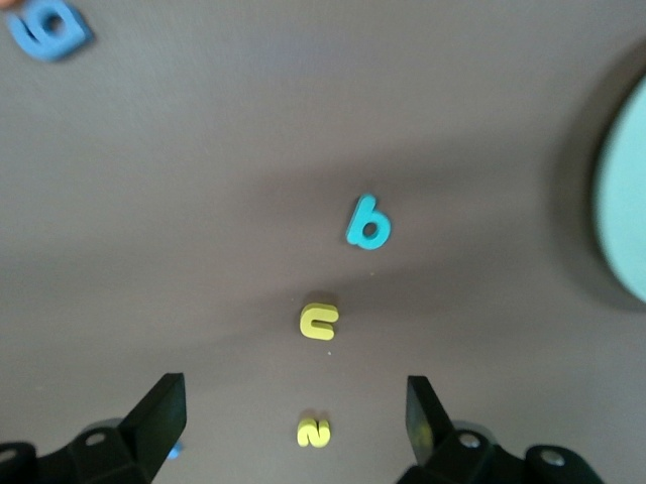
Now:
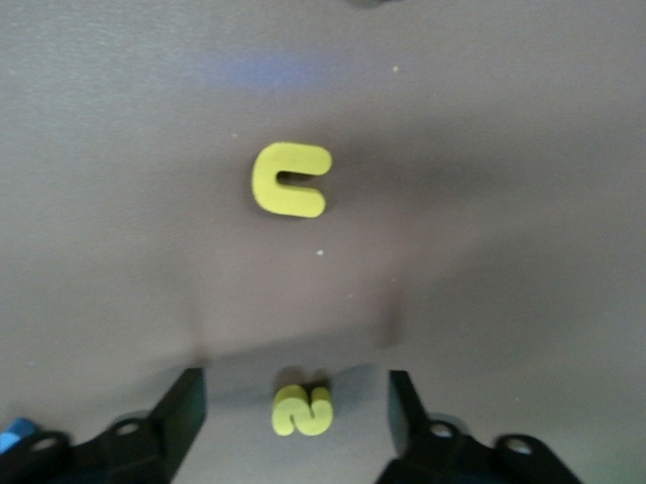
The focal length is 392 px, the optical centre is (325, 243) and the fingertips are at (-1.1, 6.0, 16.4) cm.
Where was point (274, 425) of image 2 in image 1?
[297, 440]
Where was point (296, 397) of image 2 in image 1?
[310, 425]
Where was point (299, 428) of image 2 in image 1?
[311, 442]
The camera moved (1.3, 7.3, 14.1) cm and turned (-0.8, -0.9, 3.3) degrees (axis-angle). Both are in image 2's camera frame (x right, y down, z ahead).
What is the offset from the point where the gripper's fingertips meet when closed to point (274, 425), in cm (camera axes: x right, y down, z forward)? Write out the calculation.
Same point in image 1: (297, 440)
Lens distortion: small
Corrected for the turn = (297, 440) rotated by (0.8, 0.9, -3.3) degrees = (314, 434)
Disparity in x = 314 − 274 = 40 px
Pixels from centre = 314 − 325 = -11 px
Depth = (focal length × move right − pixels from centre × move ahead) / disparity = (392 × 1.3 − (-11) × 14.1) / 40 = (509.6 − (-155.1)) / 40 = 664.7 / 40 = 16.6 cm
Right of the camera = (x − centre x) × depth / focal length = (274 − 325) × 16.6 / 392 = -2.2 cm
Down from the camera = (y − centre y) × depth / focal length = (425 − 243) × 16.6 / 392 = 7.7 cm
Offset = (right, down, depth) − fingertips = (-2.2, 7.7, 16.6) − (-1.1, 6.0, 16.4) = (-1.1, 1.7, 0.2) cm
Is that point where the fingertips would close? maybe
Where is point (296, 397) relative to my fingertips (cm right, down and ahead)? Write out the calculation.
Same point in image 1: (310, 425)
Lens distortion: small
Corrected for the turn = (310, 425) rotated by (0.8, 0.9, -3.3) degrees = (327, 419)
Disparity in x = 327 − 296 = 31 px
Pixels from centre = 327 − 325 = 2 px
Depth = (focal length × move right − pixels from centre × move ahead) / disparity = (392 × 1.3 − 2 × 14.1) / 31 = (509.6 − 28.2) / 31 = 481.4 / 31 = 15.5 cm
Right of the camera = (x − centre x) × depth / focal length = (296 − 325) × 15.5 / 392 = -1.1 cm
Down from the camera = (y − centre y) × depth / focal length = (397 − 243) × 15.5 / 392 = 6.1 cm
Offset = (right, down, depth) − fingertips = (-1.1, 6.1, 15.5) − (-1.1, 6.0, 16.4) = (0.0, 0.1, -0.9) cm
Is that point where the fingertips would close? yes
